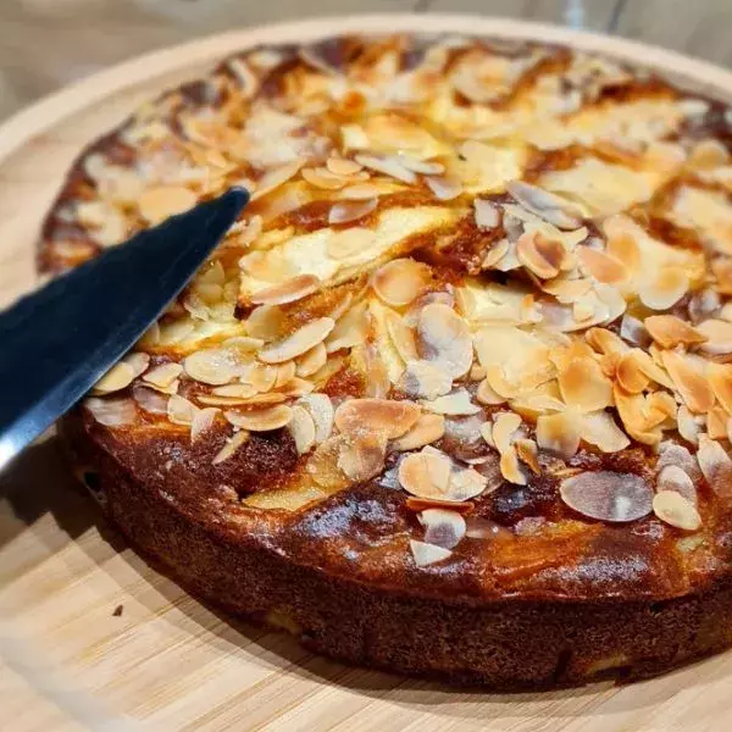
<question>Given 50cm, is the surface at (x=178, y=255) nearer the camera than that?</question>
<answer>yes</answer>
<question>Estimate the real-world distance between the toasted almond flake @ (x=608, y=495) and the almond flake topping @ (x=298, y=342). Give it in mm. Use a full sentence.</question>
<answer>As the crow flies, the toasted almond flake @ (x=608, y=495) to the almond flake topping @ (x=298, y=342) is 85mm.</answer>
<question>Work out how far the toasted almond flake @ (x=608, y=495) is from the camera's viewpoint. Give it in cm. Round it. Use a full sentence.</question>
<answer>The distance from the camera to the toasted almond flake @ (x=608, y=495) is 36cm.</answer>
